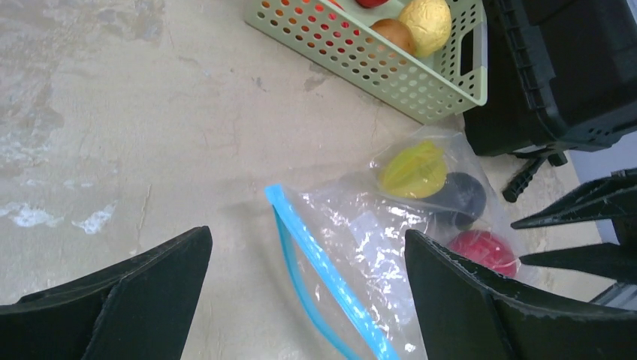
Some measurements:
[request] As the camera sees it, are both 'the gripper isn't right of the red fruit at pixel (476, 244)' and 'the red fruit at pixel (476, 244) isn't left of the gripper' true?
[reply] Yes.
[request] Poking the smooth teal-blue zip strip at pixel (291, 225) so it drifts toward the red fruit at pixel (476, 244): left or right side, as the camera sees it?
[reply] Left.
